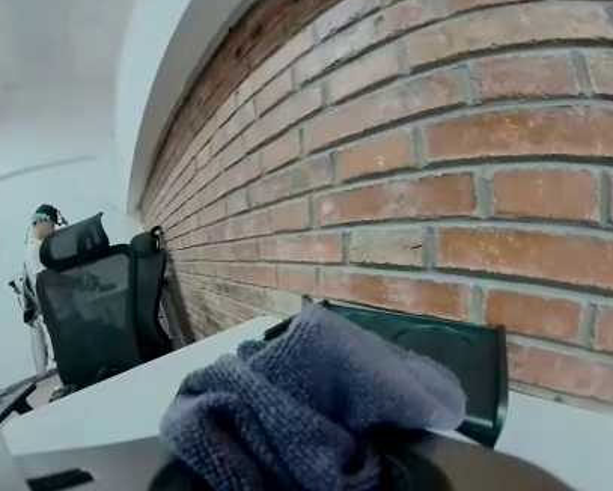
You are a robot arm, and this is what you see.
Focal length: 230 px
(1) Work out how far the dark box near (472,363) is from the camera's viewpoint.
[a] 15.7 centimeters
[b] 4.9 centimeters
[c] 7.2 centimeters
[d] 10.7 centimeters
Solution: [a] 15.7 centimeters
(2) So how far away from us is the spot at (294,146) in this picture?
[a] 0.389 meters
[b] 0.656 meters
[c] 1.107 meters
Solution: [a] 0.389 meters
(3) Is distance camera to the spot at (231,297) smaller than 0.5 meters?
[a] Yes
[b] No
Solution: [b] No
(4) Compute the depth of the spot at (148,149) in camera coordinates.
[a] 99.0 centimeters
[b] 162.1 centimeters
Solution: [a] 99.0 centimeters
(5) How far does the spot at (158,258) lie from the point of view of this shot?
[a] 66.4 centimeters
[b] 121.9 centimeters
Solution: [b] 121.9 centimeters
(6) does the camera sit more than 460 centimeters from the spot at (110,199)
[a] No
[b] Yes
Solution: [a] No
